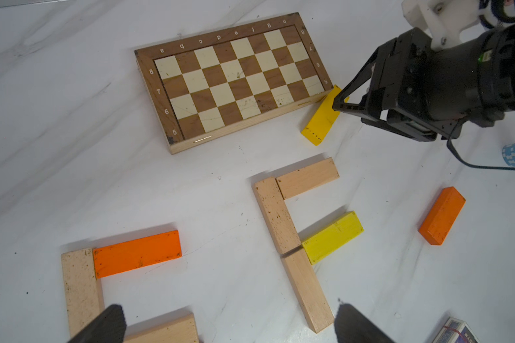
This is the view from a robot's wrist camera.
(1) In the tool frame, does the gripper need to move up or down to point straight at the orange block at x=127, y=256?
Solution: down
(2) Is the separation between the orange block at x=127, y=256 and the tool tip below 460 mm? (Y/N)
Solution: Y
